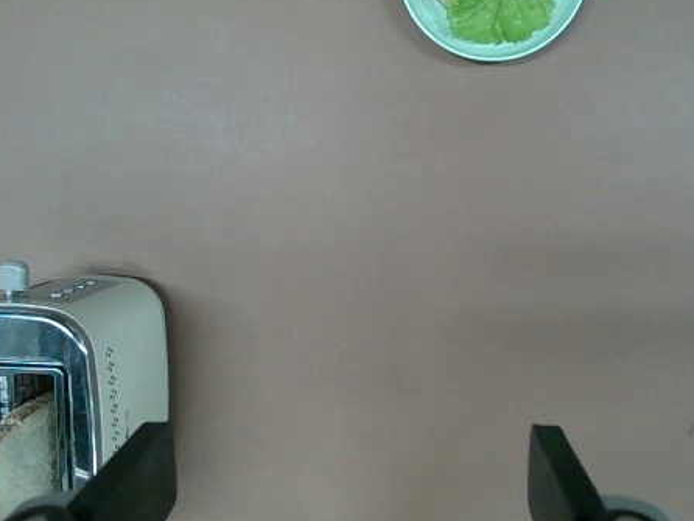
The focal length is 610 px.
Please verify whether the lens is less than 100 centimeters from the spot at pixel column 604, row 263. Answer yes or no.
Yes.
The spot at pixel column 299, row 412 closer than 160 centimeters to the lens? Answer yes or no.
Yes.
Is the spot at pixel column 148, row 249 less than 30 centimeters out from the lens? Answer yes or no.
No.
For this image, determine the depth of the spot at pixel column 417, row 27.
About 63.4 centimeters.
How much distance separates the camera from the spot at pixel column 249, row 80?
Depth: 65.8 centimeters.
